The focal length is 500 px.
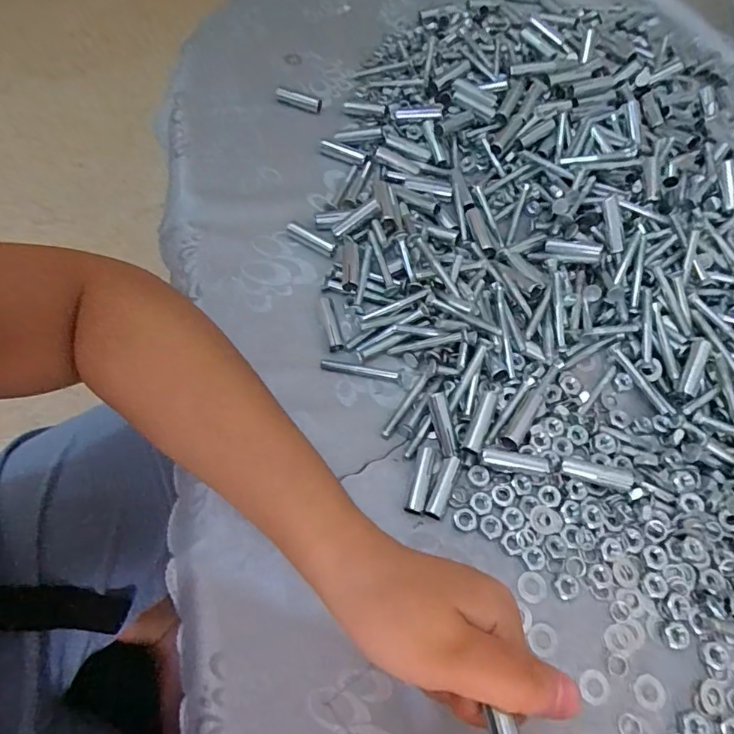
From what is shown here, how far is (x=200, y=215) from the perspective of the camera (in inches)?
15.07

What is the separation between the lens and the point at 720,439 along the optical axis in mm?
319

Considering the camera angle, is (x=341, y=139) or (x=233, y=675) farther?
(x=341, y=139)

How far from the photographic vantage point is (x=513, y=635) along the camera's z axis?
20.6cm

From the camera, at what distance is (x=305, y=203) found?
0.39m

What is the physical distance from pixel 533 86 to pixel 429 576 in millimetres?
413

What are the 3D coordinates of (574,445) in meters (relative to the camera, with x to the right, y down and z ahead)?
(0.132, 0.050, 0.317)

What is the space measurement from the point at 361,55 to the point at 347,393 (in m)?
0.35

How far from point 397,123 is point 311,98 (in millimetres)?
81

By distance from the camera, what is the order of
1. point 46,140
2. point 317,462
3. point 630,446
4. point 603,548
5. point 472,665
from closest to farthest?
1. point 472,665
2. point 317,462
3. point 603,548
4. point 630,446
5. point 46,140

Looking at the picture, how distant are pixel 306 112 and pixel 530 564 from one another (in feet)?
1.30

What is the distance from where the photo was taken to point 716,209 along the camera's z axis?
37.7 centimetres

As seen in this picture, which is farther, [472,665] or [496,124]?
[496,124]

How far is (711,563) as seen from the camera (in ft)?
0.94

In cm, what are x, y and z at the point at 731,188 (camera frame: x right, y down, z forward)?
(27.4, -13.4, 37.6)

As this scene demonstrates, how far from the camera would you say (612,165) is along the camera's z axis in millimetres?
398

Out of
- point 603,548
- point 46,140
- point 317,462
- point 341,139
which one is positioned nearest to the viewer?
point 317,462

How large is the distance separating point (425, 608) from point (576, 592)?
12.4 centimetres

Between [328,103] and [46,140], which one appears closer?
[328,103]

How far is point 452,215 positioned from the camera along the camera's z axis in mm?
392

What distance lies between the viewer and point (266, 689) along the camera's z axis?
24.7cm

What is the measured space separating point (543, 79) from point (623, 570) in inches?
15.63

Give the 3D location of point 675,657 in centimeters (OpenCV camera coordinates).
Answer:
(16.6, 15.6, 26.9)
